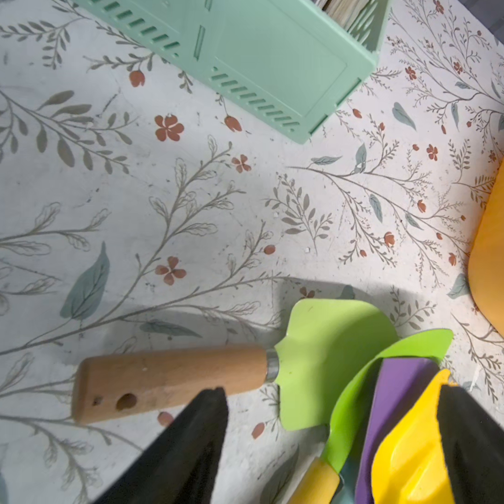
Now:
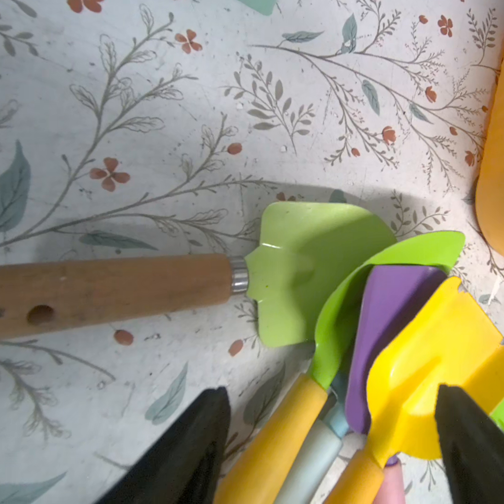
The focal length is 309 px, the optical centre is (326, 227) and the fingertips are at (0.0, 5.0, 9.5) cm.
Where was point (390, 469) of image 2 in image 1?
out of view
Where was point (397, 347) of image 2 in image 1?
[398, 433]
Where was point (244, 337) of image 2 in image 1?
[266, 420]
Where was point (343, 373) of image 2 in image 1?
[353, 458]
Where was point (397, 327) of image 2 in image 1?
[399, 414]
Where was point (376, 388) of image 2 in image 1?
[379, 473]
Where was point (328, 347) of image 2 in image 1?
[341, 433]
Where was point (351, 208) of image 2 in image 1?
[362, 305]
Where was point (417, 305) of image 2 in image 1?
[415, 393]
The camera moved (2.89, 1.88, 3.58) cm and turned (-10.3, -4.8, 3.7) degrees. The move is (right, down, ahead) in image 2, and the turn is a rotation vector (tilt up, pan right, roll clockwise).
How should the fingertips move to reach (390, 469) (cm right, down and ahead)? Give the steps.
In image 1: out of view, so can't triangulate
Depth by eye ≈ 15.9 cm
Right of the camera ≈ 3.3 cm
Down from the camera ≈ 11.7 cm
Offset = (right, down, depth) - fingertips = (3.3, 11.7, 15.9) - (0.0, 5.0, 9.5) = (3.3, 6.7, 6.4) cm
Between the fingers? no
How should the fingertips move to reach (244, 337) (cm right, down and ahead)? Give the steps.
In image 1: (266, 420)
Lens distortion: small
Corrected for the turn = (266, 420) rotated by (10.3, 4.8, -3.7) degrees = (306, 351)
Shift in x = 306 - 244 = 62 px
Pixels from centre = 306 - 326 = -20 px
Depth = (focal length × move right - pixels from centre × move ahead) / shift = (309 × 2.89 - (-20) × 3.58) / 62 = (893.01 - (-71.6)) / 62 = 964.61 / 62 = 15.6 cm
Right of the camera ≈ -4.2 cm
Down from the camera ≈ 5.2 cm
Offset = (right, down, depth) - fingertips = (-4.2, 5.2, 15.6) - (0.0, 5.0, 9.5) = (-4.2, 0.2, 6.1) cm
Between the fingers? no
